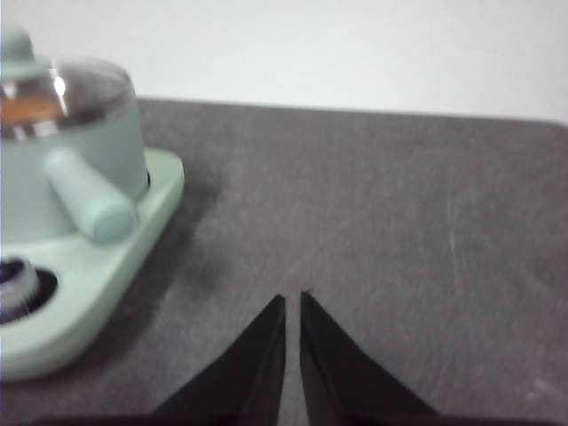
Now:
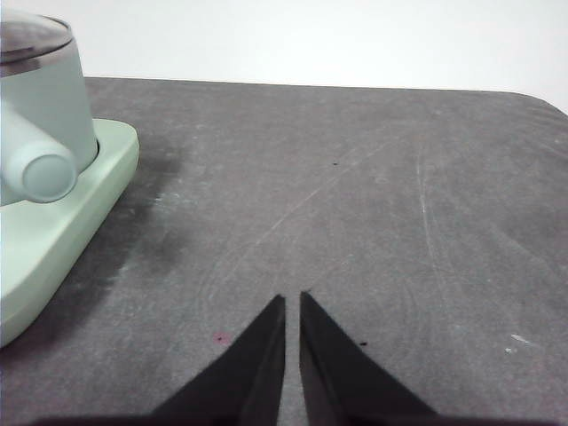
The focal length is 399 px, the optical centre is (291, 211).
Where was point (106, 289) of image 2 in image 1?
[153, 314]
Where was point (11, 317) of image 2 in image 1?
[75, 342]
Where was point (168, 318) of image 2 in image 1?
[207, 344]
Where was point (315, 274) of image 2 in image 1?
[344, 308]
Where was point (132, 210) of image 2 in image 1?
[176, 235]
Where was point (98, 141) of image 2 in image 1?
[148, 173]
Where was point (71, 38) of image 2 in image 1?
[130, 88]
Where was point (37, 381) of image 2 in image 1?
[93, 399]
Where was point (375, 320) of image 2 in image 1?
[401, 359]
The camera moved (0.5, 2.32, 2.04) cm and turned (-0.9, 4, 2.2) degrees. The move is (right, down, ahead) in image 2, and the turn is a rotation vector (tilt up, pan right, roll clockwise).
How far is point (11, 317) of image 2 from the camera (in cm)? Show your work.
Same point in image 1: (75, 342)
Lens distortion: small
Corrected for the turn = (75, 342) rotated by (0.9, -4, -2.2) degrees = (44, 349)
Parallax in x = 44 − 11 = 33 px
Pixels from centre = 44 − 291 = -247 px
Depth = (focal length × move right − pixels from centre × move ahead) ÷ parallax = (399 × 0.5 − (-247) × 2.04) ÷ 33 = (199.5 − (-503.88)) ÷ 33 = 703.38 ÷ 33 = 21.3 cm
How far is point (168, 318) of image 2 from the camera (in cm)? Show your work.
Same point in image 1: (207, 344)
Lens distortion: small
Corrected for the turn = (207, 344) rotated by (0.9, -4, -2.2) degrees = (183, 343)
Parallax in y = 343 − 318 = 25 px
Pixels from centre = 343 − 211 = 132 px
Depth = (focal length × move down − pixels from centre × move ahead) ÷ parallax = (399 × 2.32 − 132 × 2.04) ÷ 25 = (925.68 − 269.28) ÷ 25 = 656.4 ÷ 25 = 26.3 cm
